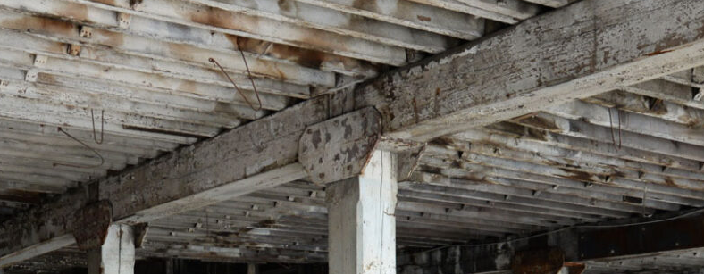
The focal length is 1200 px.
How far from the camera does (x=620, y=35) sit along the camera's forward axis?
235 inches

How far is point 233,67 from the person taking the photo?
7.25m

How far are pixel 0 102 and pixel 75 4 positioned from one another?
201cm

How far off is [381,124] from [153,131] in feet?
7.07

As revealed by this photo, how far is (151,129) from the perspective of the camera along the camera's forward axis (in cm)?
869

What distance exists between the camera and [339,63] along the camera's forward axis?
727 centimetres

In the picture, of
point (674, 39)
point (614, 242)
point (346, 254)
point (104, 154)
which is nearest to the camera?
point (674, 39)

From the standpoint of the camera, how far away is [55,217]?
11395 millimetres

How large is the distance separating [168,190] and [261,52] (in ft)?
9.29

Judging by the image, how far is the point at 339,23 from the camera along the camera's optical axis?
6.54m

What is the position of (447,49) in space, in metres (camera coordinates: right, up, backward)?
(0.53, 0.50, -6.99)

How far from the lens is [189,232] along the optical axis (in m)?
13.8

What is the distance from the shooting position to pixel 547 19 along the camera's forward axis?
20.9 feet

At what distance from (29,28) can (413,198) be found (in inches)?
245

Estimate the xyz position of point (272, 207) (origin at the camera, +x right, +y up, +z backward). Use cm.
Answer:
(-82, -72, -1231)

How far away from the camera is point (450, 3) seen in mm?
6156

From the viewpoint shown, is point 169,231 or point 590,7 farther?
point 169,231

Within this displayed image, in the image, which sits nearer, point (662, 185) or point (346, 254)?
point (346, 254)

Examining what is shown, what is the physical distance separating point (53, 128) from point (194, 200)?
130 cm

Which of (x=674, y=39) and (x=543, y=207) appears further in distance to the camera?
(x=543, y=207)

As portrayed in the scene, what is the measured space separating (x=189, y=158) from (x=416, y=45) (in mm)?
2922

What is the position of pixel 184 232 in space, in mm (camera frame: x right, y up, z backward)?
(-1932, -1102, -13736)

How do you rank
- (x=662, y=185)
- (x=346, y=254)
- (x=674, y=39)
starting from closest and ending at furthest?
(x=674, y=39)
(x=346, y=254)
(x=662, y=185)
